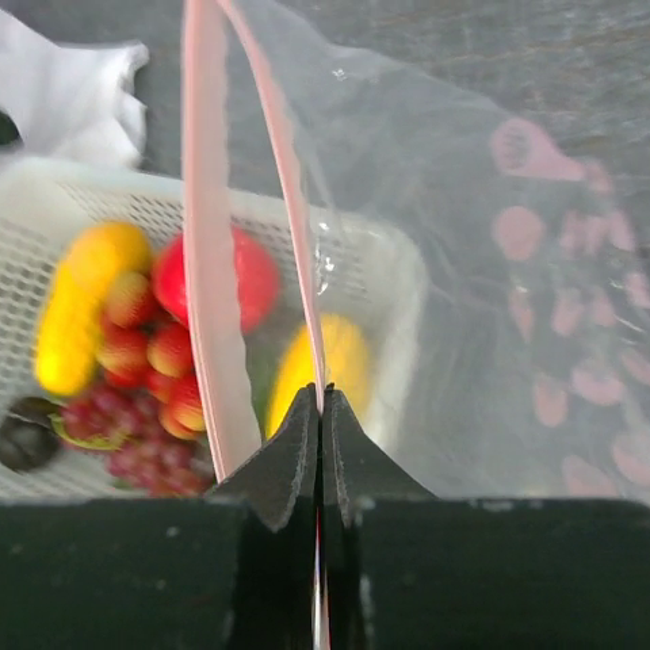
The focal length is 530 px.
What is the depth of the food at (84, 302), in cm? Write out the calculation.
Real size ≈ 14.7 cm
Endpoints: (42, 385), (125, 223)
Size in the image = √((125 − 42)² + (385 − 223)²) = 182 px
Depth = focal length × real size / size in the image = 530 × 14.7 / 182 = 42.8 cm
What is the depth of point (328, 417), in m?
0.12
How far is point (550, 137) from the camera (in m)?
0.39
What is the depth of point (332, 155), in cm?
41.7
